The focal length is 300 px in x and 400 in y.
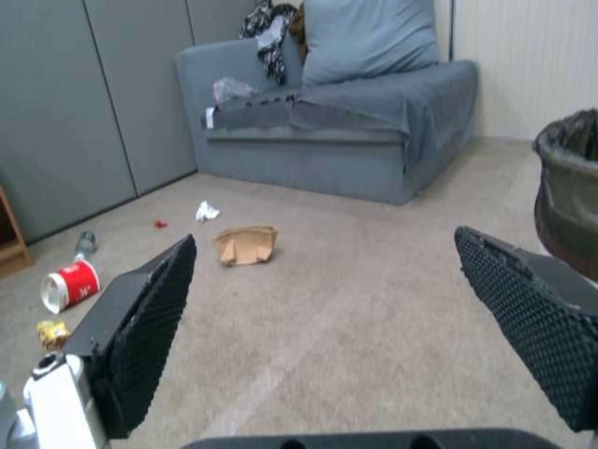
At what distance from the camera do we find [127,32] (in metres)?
1.56

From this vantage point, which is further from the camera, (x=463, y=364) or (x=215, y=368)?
(x=215, y=368)

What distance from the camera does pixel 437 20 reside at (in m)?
1.49

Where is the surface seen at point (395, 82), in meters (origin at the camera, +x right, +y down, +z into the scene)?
(0.335, -0.379, 1.047)

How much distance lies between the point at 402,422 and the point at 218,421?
0.893ft

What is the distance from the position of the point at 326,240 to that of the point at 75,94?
135.4 cm

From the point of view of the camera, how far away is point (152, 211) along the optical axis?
4.795 ft

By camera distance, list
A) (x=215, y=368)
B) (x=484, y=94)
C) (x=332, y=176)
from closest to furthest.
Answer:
(x=215, y=368)
(x=332, y=176)
(x=484, y=94)

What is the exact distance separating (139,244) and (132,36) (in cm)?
93.9

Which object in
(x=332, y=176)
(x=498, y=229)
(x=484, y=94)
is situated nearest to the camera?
(x=498, y=229)

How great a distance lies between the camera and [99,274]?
1011 mm

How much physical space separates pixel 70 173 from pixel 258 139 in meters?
0.92

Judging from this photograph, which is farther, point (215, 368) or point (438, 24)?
point (438, 24)

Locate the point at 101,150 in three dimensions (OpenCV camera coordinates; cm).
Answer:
(-100.1, -30.2, 154.2)

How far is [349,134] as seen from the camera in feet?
3.51

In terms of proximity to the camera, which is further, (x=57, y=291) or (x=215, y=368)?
(x=57, y=291)

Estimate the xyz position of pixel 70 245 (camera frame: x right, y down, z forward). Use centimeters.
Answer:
(-97.0, 5.0, 128.8)

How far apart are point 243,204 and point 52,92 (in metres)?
0.97

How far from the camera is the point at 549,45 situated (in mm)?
1251

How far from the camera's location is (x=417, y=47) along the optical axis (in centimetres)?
142.9

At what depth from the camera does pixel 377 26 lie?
1470mm

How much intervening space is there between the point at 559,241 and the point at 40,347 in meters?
1.08

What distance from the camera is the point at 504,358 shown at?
1.558ft
